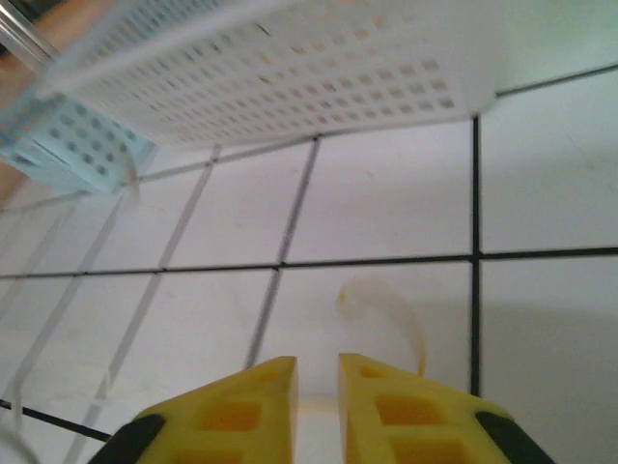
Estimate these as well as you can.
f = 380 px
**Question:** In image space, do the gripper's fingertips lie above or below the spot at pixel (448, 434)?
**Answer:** The gripper's fingertips appear above the spot at pixel (448, 434) in the camera image.

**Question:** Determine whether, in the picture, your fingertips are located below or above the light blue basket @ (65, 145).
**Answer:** In the picture, the fingertips are below the light blue basket @ (65, 145).

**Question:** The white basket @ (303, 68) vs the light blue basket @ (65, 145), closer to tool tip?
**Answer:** The white basket is nearer.

